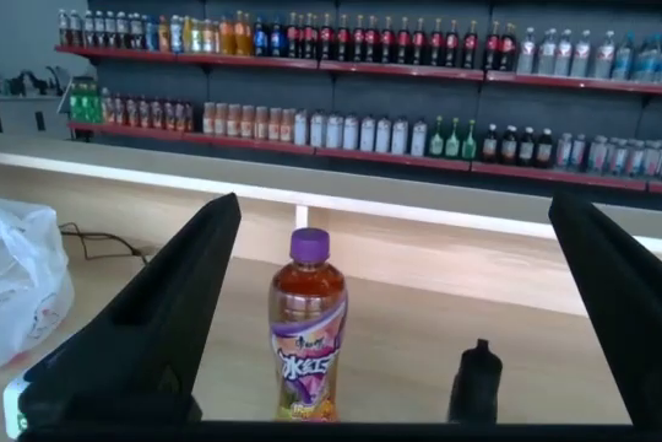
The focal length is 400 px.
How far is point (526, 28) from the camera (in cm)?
177.2
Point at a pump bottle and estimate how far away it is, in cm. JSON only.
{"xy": [476, 381], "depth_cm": 28.7}
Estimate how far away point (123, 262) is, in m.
0.675
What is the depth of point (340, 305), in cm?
30.4
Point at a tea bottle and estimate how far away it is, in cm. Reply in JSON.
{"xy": [309, 325], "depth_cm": 29.4}
